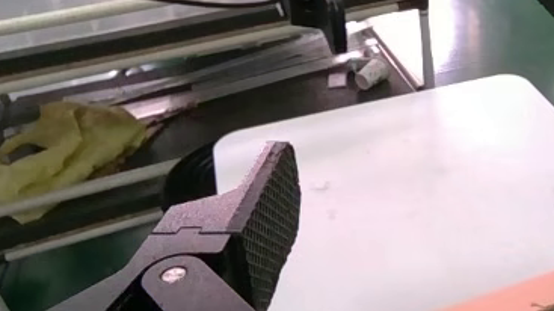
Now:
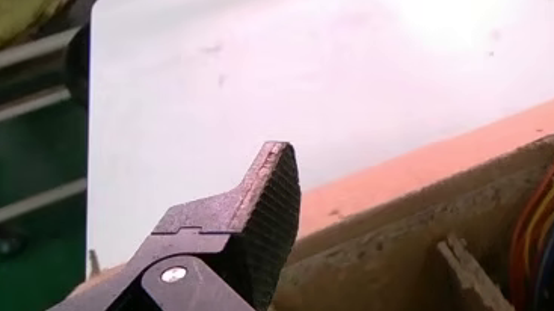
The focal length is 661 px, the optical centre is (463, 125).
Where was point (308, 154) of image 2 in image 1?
[413, 279]
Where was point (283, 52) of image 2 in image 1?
[382, 194]
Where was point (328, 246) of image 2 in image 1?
out of view
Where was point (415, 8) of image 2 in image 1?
[489, 163]
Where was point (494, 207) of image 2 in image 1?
out of view
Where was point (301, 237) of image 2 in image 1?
out of view
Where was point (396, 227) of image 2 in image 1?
out of view
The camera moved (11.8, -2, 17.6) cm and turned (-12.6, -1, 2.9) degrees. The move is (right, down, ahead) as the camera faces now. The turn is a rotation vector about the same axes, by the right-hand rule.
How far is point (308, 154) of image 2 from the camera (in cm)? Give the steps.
In image 1: (413, 279)
Lens distortion: small
Corrected for the turn = (413, 279) rotated by (12.6, 1, -2.9) degrees = (430, 133)
Shift in x = 430 - 308 = 122 px
Pixels from centre = 430 - 463 = -33 px
Depth = (focal length * move right - pixels from centre * move ahead) / shift = (661 * 11.8 - (-33) * 17.6) / 122 = (7799.8 - (-580.8)) / 122 = 8380.6 / 122 = 68.7 cm
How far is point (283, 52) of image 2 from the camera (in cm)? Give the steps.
In image 1: (382, 194)
Lens distortion: small
Corrected for the turn = (382, 194) rotated by (12.6, 1, -2.9) degrees = (394, 52)
Shift in x = 394 - 283 = 111 px
Pixels from centre = 394 - 463 = -69 px
Depth = (focal length * move right - pixels from centre * move ahead) / shift = (661 * 11.8 - (-69) * 17.6) / 111 = (7799.8 - (-1214.4)) / 111 = 9014.2 / 111 = 81.2 cm
